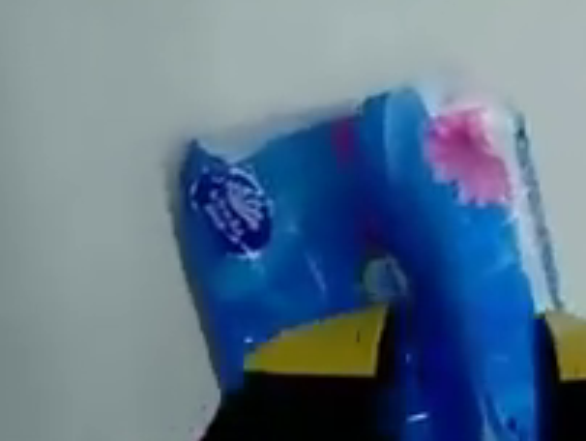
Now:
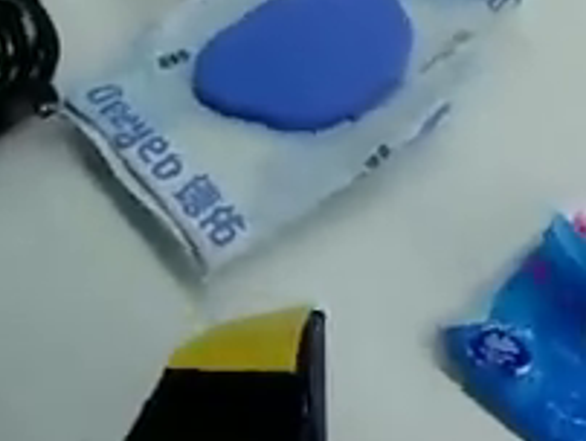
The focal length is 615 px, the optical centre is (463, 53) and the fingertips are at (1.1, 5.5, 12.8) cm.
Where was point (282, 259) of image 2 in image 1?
out of view
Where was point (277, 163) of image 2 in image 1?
out of view
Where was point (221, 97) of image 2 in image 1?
out of view
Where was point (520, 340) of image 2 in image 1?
[270, 216]
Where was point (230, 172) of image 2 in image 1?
out of view
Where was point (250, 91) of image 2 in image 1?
out of view
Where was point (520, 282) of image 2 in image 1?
[311, 144]
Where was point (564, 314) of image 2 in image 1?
[340, 227]
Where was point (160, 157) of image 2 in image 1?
out of view
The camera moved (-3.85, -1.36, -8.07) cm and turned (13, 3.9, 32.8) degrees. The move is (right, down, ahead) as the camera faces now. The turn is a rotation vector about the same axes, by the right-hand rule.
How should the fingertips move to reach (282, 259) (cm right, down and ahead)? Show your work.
Same point in image 1: out of view, so can't triangulate
Depth by eye: about 21.4 cm
Right of the camera: about -6.8 cm
Down from the camera: about 7.7 cm
From the fingertips = (right, down, depth) - fingertips = (-6.8, 7.7, 21.4) - (1.1, 5.5, 12.8) = (-7.9, 2.2, 8.6) cm
Would closing now pinch that exact spot? no
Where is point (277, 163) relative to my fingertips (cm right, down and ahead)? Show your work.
Same point in image 1: out of view, so can't triangulate
Depth by eye: about 23.0 cm
Right of the camera: about -7.3 cm
Down from the camera: about 4.3 cm
From the fingertips = (right, down, depth) - fingertips = (-7.3, 4.3, 23.0) - (1.1, 5.5, 12.8) = (-8.4, -1.2, 10.2) cm
Would closing now pinch that exact spot? no
